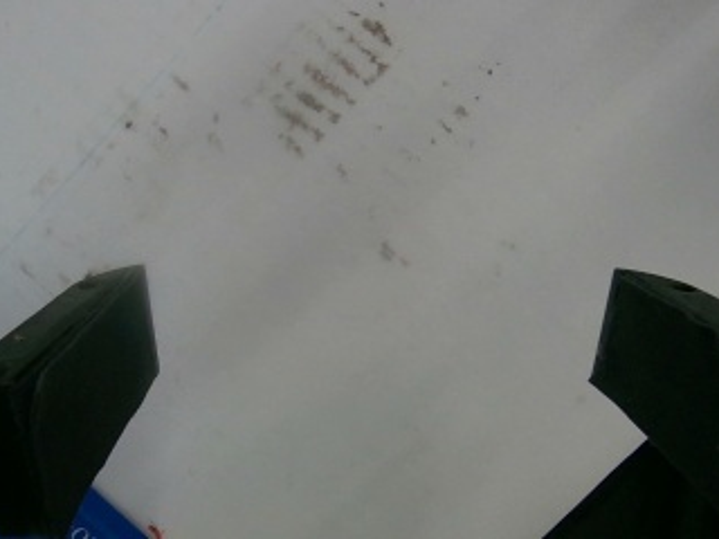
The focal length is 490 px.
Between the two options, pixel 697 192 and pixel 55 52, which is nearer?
pixel 55 52

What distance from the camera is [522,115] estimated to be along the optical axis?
0.236 m

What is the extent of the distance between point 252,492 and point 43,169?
190 mm

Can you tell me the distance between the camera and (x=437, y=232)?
23.8 cm

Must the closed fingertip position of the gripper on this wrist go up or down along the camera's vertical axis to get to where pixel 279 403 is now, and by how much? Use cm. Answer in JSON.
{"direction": "down", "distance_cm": 5.9}

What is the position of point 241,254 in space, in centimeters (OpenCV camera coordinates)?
(-5.7, -0.7, 23.3)

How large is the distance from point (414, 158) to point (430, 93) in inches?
1.22

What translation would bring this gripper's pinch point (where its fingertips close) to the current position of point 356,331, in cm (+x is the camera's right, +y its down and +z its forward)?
(-0.4, 2.3, 12.6)

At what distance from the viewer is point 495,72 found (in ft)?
0.766

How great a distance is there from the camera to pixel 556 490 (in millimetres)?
256

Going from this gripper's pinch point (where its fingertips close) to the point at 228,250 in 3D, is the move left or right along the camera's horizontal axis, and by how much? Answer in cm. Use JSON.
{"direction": "left", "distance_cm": 6.5}

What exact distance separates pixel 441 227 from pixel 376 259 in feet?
0.114

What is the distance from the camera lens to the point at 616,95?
238 mm

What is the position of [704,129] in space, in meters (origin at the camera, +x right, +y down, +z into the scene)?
(0.164, -0.067, 0.243)

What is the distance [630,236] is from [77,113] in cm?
27.2

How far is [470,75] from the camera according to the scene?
0.233 metres

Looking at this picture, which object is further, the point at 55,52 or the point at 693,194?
the point at 693,194

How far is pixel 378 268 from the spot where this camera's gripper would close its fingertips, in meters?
0.125

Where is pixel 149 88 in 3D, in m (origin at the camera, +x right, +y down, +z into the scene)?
(-0.099, -0.085, 0.223)

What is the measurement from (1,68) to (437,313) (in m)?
0.238

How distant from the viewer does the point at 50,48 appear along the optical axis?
0.716 feet

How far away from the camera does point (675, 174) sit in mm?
244

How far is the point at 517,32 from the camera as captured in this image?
0.763 feet
